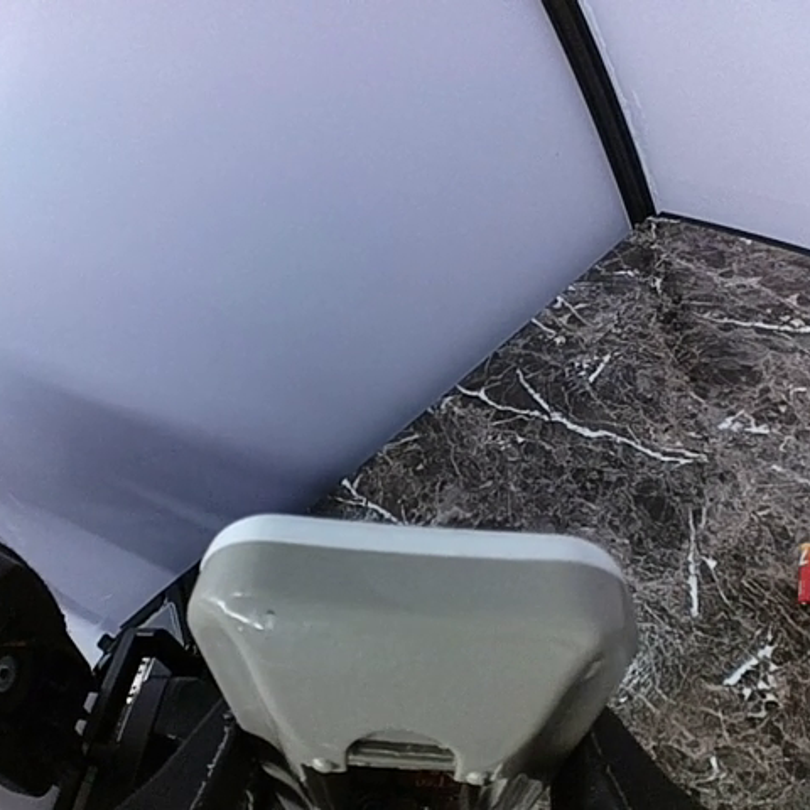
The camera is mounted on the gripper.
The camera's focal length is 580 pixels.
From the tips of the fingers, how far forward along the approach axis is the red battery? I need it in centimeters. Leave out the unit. 15.4
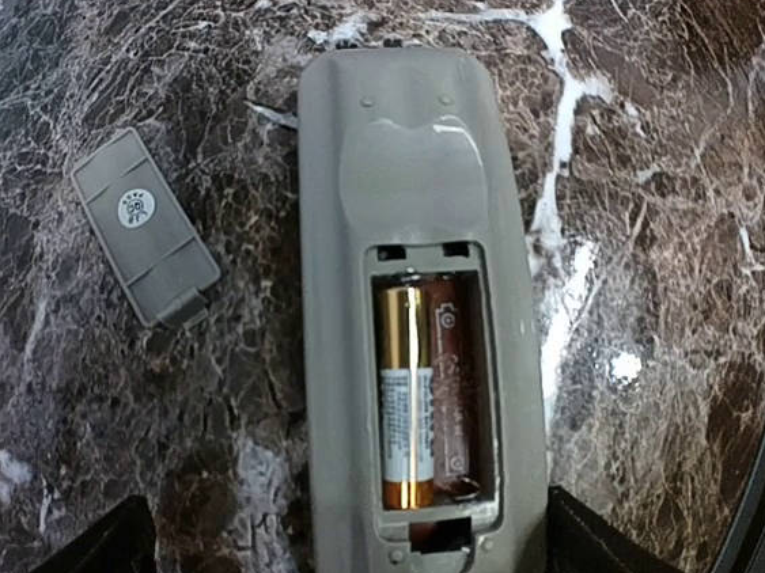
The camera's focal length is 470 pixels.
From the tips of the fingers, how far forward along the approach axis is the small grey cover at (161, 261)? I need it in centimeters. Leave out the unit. 4.0
